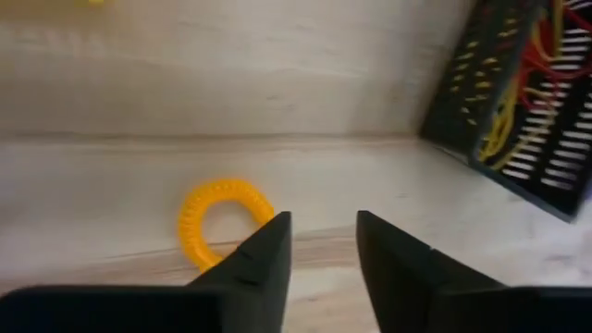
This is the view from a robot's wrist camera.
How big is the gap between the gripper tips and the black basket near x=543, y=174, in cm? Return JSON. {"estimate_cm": 17.6}
